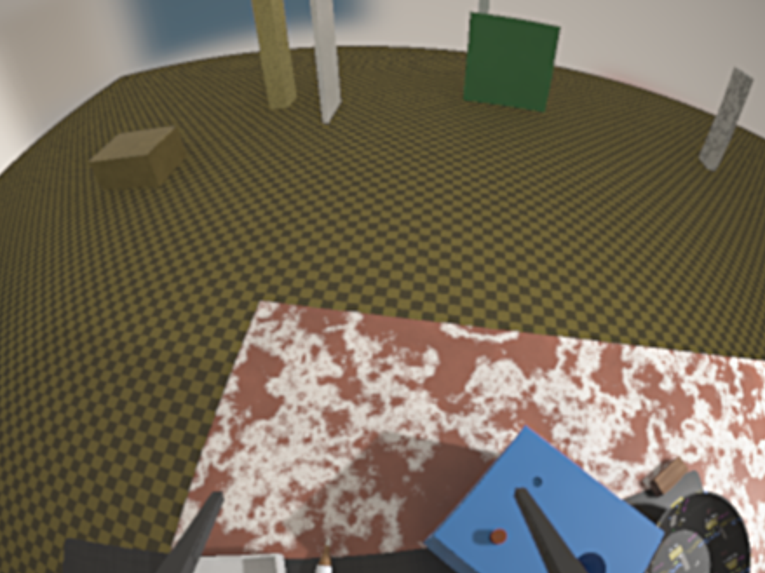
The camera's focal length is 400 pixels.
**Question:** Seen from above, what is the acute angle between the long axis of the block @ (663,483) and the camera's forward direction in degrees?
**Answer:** about 66°

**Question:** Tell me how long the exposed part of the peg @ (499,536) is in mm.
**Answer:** about 7 millimetres

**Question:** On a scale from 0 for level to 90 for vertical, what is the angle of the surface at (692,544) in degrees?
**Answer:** about 1°

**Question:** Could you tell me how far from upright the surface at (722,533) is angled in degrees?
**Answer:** about 47°

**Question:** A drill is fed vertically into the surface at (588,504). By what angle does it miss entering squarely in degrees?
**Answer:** about 0°

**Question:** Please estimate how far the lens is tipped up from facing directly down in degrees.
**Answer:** about 41°

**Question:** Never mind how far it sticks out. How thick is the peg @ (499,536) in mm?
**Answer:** about 11 millimetres

